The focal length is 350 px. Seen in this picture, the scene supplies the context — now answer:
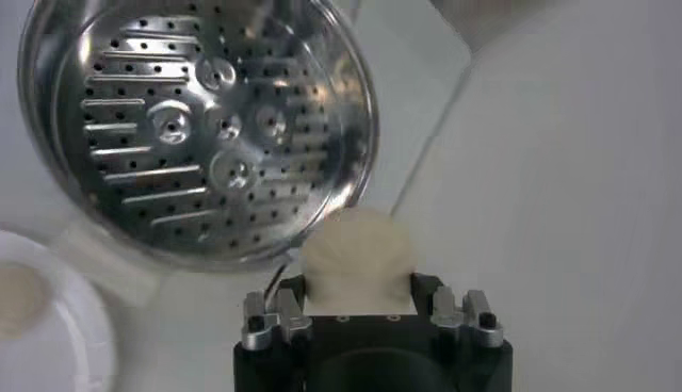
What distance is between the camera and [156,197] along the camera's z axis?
0.335 m

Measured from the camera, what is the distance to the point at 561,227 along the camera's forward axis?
36.7 cm

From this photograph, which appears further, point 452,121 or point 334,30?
point 452,121

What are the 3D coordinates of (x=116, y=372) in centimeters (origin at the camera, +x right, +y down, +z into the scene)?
(-26.9, 20.2, 41.2)

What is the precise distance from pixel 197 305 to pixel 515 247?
40.3 centimetres

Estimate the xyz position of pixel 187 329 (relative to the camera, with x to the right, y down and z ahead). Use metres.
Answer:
(-0.206, 0.169, 0.458)

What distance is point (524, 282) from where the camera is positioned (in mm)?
369

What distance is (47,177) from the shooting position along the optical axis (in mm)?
408

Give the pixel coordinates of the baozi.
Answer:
(355, 261)

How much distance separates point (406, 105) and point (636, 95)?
0.361 meters

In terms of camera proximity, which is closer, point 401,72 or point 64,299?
point 64,299

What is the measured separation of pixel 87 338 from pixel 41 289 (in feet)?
0.242

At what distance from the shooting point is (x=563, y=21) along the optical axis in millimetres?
598

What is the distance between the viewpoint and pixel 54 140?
284mm

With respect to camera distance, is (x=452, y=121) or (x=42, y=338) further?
(x=452, y=121)

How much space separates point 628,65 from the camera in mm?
415

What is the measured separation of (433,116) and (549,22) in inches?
10.15

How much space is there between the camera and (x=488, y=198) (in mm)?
465
